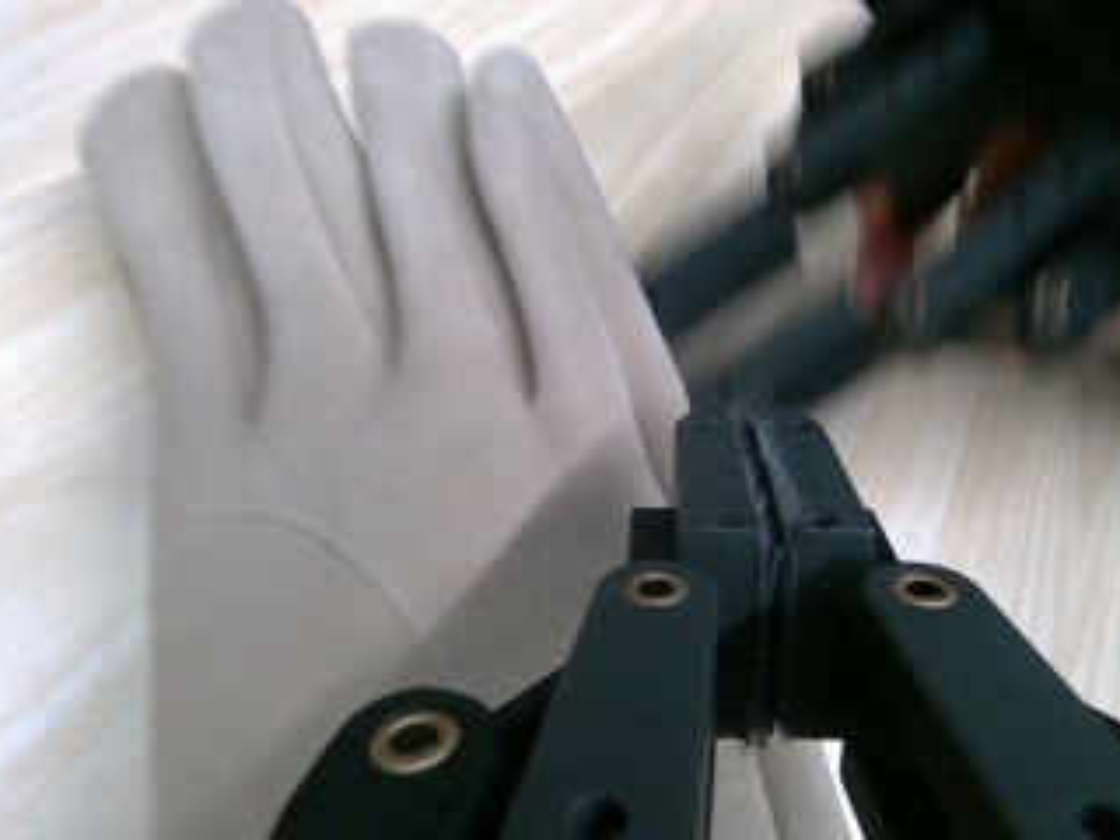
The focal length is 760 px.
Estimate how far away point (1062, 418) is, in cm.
22.5
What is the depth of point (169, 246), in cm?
13.9
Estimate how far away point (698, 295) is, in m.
0.159
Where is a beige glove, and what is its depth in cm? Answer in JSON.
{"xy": [425, 397], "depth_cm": 13.1}
